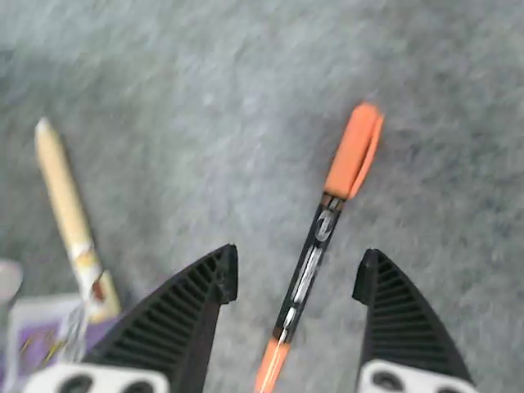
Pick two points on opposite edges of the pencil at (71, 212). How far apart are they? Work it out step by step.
Real span ≈ 11.7 cm
Opposite edges: (41, 118), (106, 318)
Apparent span = √((106 - 41)² + (318 - 118)²) = 210 px
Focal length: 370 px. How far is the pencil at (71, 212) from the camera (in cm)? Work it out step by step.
Depth = focal length × real span / apparent span = 370 × 11.7 / 210 = 20.6 cm
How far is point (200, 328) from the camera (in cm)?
9.4
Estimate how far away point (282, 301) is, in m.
0.187
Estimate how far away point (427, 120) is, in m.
0.177
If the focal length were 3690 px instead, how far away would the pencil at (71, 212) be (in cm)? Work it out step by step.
Depth = focal length × real span / apparent span = 3690 × 11.7 / 210 = 205.6 cm
